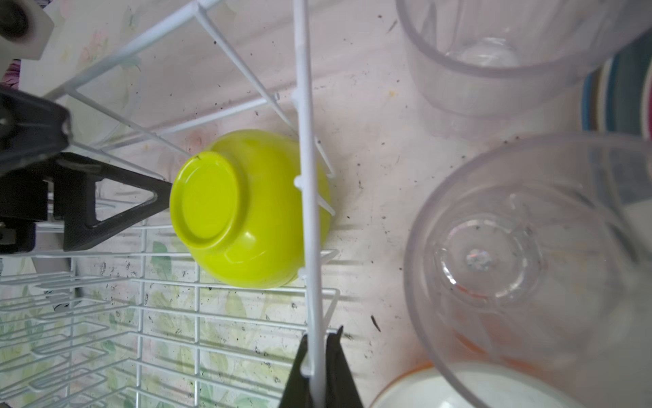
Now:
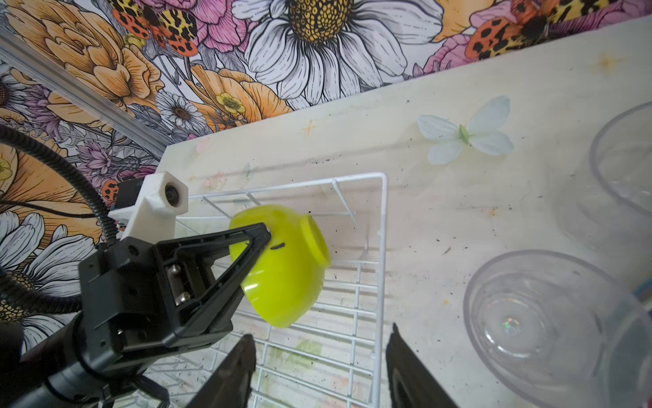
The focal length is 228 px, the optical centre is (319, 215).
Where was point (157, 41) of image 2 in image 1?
out of view
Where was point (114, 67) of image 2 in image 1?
out of view
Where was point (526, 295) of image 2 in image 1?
[494, 46]
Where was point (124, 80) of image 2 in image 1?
out of view
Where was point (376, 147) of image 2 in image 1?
out of view
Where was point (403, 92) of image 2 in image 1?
out of view
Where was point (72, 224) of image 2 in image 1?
out of view
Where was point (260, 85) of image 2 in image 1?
out of view
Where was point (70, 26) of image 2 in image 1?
out of view
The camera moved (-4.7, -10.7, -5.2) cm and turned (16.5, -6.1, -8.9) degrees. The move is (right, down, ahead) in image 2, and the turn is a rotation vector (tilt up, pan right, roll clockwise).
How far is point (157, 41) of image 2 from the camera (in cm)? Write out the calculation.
Same point in image 1: out of view, so can't triangulate
Estimated depth ≈ 41.7 cm
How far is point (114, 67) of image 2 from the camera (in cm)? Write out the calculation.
Same point in image 1: out of view, so can't triangulate
Estimated depth ≈ 49.3 cm
